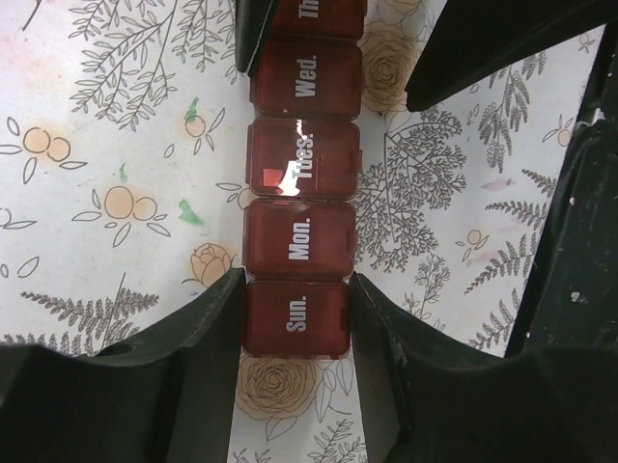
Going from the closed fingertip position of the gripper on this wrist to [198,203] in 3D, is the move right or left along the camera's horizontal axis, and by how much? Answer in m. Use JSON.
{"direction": "left", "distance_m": 0.041}

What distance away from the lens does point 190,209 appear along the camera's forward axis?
0.507 feet

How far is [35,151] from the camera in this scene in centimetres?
14.1

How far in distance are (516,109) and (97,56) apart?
19.0 cm

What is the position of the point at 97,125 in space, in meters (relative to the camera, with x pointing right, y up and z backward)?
(-0.079, 0.042, -0.145)

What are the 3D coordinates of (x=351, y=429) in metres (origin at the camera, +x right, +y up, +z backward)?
(0.024, -0.091, -0.176)

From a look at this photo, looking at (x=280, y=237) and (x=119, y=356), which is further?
(x=280, y=237)

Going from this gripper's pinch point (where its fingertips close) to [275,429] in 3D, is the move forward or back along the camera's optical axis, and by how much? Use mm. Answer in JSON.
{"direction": "forward", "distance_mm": 19}

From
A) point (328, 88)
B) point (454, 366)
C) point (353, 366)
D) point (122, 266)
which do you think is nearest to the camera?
point (454, 366)

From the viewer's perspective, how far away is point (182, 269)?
0.155 meters

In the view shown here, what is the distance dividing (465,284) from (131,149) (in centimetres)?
16.3

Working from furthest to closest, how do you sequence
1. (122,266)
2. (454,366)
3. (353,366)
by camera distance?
1. (353,366)
2. (122,266)
3. (454,366)

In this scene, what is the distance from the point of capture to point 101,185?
0.481ft

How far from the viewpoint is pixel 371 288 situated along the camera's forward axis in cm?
12.3

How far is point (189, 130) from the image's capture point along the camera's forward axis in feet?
0.501

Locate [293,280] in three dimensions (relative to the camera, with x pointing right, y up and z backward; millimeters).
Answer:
(-3, -16, -133)

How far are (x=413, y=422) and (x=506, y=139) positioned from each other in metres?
0.168

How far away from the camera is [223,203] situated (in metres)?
0.157

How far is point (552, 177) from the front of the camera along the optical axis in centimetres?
19.4

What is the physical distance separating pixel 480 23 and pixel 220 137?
101mm

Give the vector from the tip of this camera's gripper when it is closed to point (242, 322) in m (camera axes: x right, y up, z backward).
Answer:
(-0.020, -0.014, 0.012)

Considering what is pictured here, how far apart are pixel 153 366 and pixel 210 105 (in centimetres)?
12.0

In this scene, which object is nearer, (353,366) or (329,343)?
(329,343)

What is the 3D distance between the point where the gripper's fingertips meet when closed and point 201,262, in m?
0.041

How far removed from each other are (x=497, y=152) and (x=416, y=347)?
0.476ft

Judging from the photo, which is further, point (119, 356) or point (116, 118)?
point (116, 118)

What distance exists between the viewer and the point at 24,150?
140 millimetres
